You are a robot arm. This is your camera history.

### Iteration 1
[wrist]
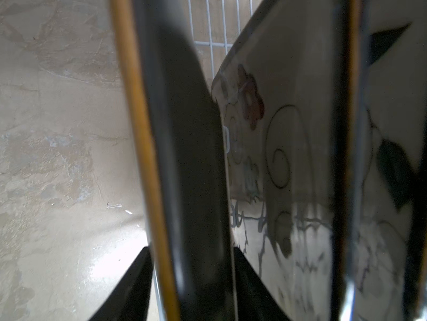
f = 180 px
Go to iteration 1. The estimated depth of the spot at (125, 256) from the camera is 22.7 centimetres.
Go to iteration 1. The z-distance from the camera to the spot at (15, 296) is 16.6 centimetres.

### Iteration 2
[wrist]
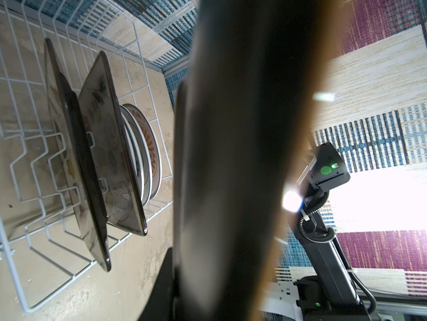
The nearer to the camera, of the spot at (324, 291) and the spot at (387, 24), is the spot at (324, 291).
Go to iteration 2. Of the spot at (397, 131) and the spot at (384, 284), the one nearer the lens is the spot at (397, 131).

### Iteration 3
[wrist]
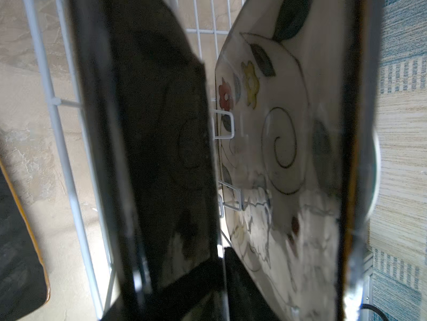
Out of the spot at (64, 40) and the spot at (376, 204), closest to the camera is the spot at (64, 40).

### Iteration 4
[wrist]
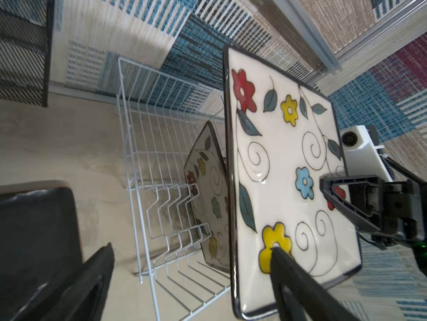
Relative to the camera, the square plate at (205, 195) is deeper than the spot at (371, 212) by 11.9 centimetres.

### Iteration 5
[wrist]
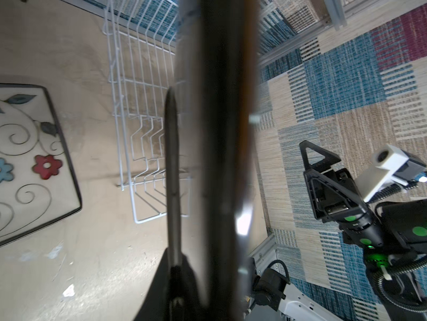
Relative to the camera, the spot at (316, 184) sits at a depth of 32.7 centimetres.
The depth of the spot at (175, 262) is 7.0 centimetres.

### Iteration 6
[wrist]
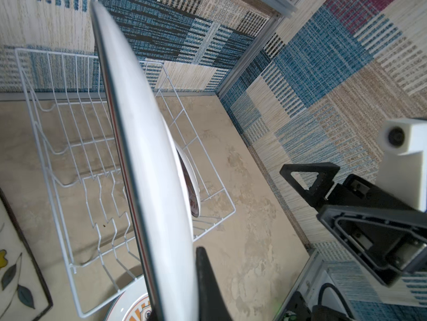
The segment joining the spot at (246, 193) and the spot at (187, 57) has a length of 48.9 centimetres.
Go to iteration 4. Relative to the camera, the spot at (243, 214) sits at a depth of 15.1 centimetres.
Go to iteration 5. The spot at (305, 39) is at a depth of 72.6 centimetres.
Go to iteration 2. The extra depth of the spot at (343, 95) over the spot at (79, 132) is 49.1 centimetres.
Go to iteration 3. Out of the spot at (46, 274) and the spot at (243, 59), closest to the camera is the spot at (243, 59).
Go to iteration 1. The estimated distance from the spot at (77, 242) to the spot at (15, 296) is 7.1 centimetres.
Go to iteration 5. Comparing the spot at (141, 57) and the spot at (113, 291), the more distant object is the spot at (141, 57).
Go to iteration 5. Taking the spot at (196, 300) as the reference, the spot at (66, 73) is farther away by 25.0 centimetres.
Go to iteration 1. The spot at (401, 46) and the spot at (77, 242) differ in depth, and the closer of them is the spot at (401, 46).
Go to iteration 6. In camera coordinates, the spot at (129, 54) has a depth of 6.1 centimetres.
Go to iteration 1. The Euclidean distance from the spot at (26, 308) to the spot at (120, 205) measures 13.5 centimetres.
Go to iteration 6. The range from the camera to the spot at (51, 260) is 28.6 centimetres.
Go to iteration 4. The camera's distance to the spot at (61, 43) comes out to 30.8 centimetres.
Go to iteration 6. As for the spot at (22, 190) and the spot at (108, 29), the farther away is the spot at (22, 190).
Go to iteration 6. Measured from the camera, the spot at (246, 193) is 66.1 centimetres away.
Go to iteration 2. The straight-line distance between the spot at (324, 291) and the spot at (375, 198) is 41.4 centimetres.
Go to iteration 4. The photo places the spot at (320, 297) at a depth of 7.3 centimetres.
